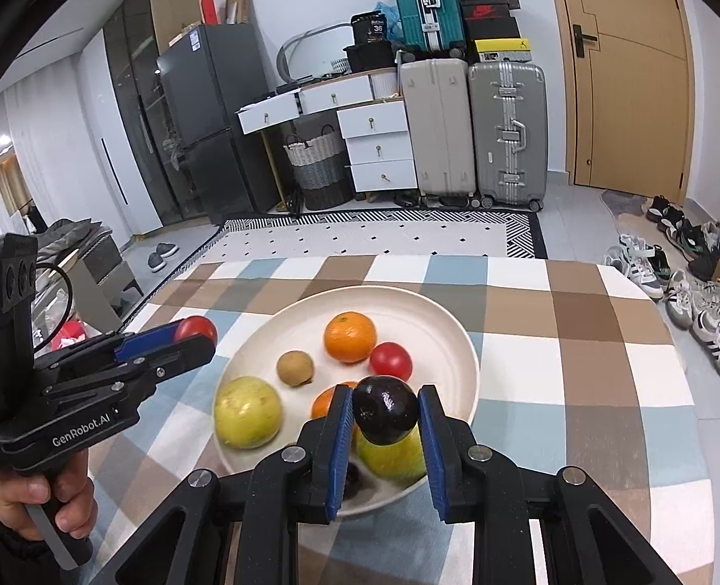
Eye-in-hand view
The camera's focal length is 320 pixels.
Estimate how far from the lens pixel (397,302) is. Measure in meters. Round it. 0.27
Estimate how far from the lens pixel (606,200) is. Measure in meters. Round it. 1.35
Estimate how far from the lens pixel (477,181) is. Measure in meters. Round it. 1.41
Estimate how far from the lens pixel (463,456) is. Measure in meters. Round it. 0.07
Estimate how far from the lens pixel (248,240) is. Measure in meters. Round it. 1.74
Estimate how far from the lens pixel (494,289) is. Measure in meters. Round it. 0.28
